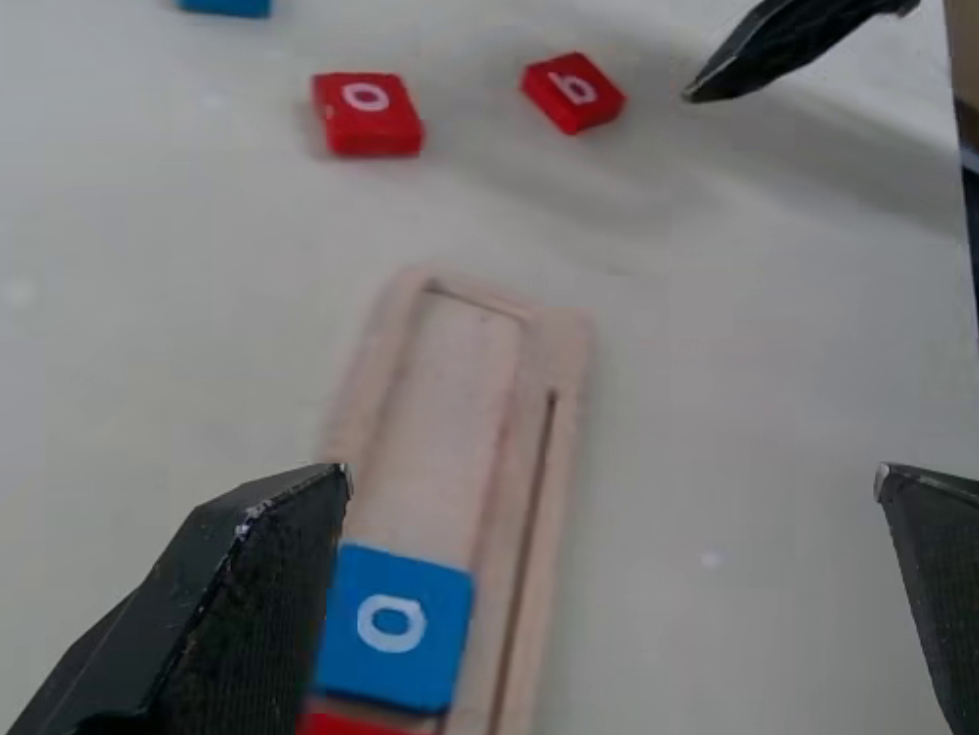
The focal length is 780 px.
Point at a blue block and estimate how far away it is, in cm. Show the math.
Location: (399, 612)
Endpoints: (378, 700), (409, 560)
Apparent span = √((409 − 378)² + (700 − 560)²) = 143 px
True span ≈ 3.0 cm
Distance = focal length × true span / apparent span = 780 × 3.0 / 143 = 16.4 cm
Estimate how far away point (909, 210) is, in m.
0.324
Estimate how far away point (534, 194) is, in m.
0.249
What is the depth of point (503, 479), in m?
0.188
